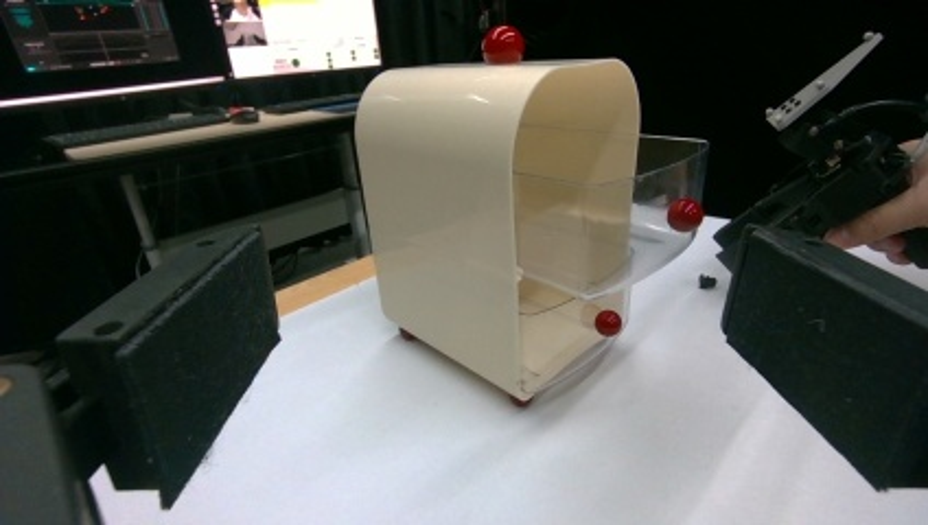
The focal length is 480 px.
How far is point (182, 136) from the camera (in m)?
1.231
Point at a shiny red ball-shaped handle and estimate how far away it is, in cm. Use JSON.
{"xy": [504, 42], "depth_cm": 29.5}
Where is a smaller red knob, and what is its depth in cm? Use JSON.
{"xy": [607, 322], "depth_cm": 30.4}
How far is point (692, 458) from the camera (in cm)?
27.1
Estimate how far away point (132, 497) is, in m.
0.278
